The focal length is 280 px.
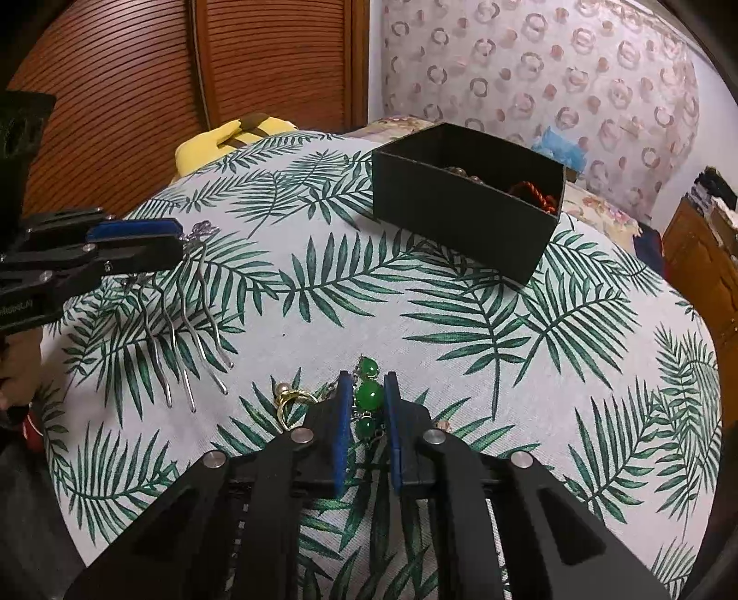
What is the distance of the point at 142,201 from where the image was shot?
62.1 cm

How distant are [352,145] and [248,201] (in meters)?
0.161

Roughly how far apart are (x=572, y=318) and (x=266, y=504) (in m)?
0.194

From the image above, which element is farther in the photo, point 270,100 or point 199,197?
point 270,100

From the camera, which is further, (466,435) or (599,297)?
(599,297)

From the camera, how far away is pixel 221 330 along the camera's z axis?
151 millimetres

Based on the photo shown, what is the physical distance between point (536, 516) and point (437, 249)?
0.173 meters

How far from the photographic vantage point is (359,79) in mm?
1052

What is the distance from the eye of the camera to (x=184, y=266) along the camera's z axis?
0.188m

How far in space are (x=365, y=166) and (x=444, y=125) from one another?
0.096 metres

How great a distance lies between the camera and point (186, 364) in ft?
0.450

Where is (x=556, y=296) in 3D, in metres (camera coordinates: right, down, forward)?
(0.132, -0.011, 0.166)

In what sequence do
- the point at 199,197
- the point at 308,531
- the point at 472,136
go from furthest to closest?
the point at 199,197 → the point at 472,136 → the point at 308,531

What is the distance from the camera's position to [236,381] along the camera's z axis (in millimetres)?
132

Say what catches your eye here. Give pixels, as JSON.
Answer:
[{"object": "small gold ring", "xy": [293, 402]}]

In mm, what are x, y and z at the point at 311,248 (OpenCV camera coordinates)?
(-39, -44, 194)

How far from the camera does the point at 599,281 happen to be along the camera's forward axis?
17.5 cm

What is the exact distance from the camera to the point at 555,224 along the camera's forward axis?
0.418 ft
